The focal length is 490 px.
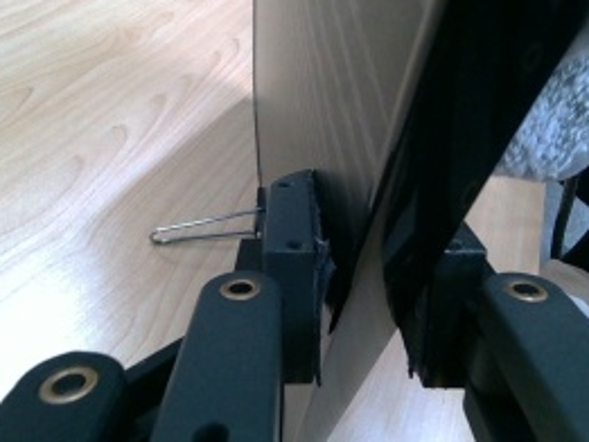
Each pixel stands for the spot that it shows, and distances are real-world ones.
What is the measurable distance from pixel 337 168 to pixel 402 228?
0.028 m

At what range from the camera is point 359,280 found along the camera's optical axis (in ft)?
0.281

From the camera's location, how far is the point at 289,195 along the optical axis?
0.349 ft

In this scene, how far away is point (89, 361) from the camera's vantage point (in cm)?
6.4

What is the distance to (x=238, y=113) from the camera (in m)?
0.402

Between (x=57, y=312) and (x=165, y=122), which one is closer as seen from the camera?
(x=57, y=312)

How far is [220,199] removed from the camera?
1.135 ft

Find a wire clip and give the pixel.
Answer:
(201, 228)

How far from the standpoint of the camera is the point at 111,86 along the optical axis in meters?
0.364

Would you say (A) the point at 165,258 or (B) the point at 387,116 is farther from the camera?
(A) the point at 165,258

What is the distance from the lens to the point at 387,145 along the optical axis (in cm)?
6.7

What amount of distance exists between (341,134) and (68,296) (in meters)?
0.228

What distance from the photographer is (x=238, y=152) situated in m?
0.378

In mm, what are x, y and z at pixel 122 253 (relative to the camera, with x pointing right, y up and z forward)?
(-102, -19, 295)

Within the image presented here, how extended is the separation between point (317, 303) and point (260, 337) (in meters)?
0.023

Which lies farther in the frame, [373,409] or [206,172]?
[206,172]

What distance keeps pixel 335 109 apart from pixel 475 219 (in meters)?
0.384

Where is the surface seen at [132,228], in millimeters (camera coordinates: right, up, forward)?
(-101, -5, 306)
